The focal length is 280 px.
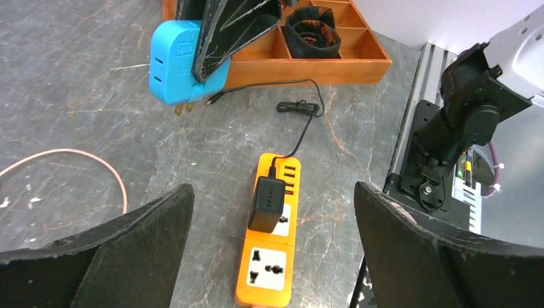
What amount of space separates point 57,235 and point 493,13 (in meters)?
0.751

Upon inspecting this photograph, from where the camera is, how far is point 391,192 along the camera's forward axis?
364mm

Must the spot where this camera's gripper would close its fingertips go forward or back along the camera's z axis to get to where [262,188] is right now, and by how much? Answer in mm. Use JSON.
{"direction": "forward", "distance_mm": 94}

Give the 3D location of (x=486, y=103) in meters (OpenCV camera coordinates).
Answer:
(0.227, -0.055, 0.296)

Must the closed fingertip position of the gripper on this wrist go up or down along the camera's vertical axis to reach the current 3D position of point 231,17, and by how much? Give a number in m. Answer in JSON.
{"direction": "up", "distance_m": 0.110}

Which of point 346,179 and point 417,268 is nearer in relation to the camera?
point 417,268

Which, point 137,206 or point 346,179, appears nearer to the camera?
point 137,206

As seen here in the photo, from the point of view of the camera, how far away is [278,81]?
1.378 feet

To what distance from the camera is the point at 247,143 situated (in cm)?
36.4

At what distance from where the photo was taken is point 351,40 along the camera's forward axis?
1.642ft

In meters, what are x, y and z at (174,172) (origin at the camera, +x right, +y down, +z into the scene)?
(-0.118, 0.021, 0.322)

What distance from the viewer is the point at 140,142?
0.336m

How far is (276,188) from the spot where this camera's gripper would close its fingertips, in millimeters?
97

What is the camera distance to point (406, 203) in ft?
1.181

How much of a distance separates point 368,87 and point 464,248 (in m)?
0.446

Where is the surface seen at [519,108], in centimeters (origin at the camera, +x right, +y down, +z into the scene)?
(25.7, -5.0, 29.1)

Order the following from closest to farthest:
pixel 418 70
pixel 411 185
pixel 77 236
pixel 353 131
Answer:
pixel 77 236 → pixel 411 185 → pixel 353 131 → pixel 418 70

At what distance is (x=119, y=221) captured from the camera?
0.095 meters

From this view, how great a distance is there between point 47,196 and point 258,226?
0.221 meters

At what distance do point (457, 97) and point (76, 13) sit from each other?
0.564m

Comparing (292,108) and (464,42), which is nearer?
(292,108)

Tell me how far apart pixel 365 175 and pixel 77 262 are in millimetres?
351

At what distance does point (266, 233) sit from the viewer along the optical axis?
0.272 m

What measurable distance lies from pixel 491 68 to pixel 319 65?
8.26 inches

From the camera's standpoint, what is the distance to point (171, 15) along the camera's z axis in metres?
0.429

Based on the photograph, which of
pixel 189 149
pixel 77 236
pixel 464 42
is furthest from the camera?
pixel 464 42

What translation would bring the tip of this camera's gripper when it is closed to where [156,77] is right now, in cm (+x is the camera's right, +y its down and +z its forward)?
(-7.7, -6.9, 3.3)
